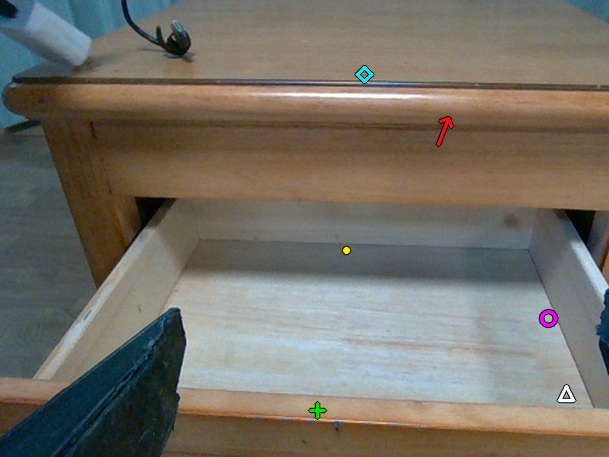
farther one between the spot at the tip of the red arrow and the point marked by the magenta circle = The point marked by the magenta circle
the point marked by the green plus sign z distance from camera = 9.2 inches
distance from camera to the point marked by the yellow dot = 20.1 inches
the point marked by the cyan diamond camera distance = 13.3 inches
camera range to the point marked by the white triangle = 13.7 inches
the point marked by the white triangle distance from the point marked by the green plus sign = 8.5 inches
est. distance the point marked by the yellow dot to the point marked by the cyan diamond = 8.4 inches
